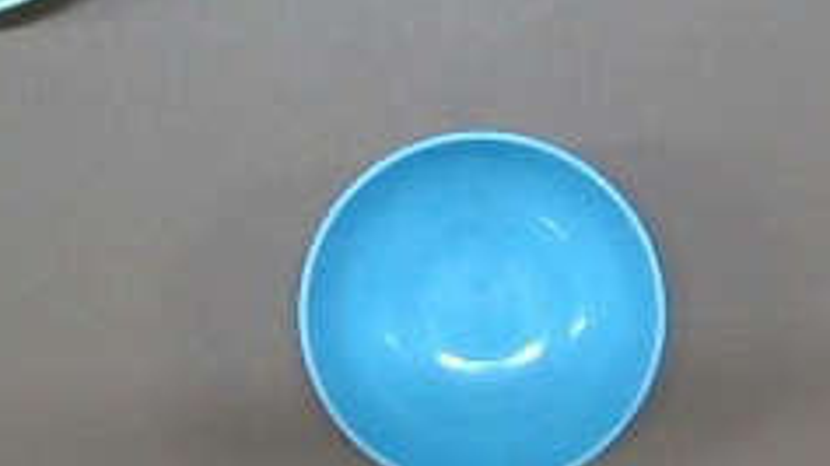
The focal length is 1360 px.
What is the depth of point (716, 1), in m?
0.53
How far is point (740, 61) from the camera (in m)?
0.53
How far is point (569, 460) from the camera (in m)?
0.51
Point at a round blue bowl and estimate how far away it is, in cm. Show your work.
Position in the image: (485, 310)
Edges: (299, 315), (667, 315)
Apparent size = 667 - 299 = 368 px
Real size ~ 13.6 cm
Depth = focal length * real size / apparent size = 1360 * 13.6 / 368 = 50.3 cm
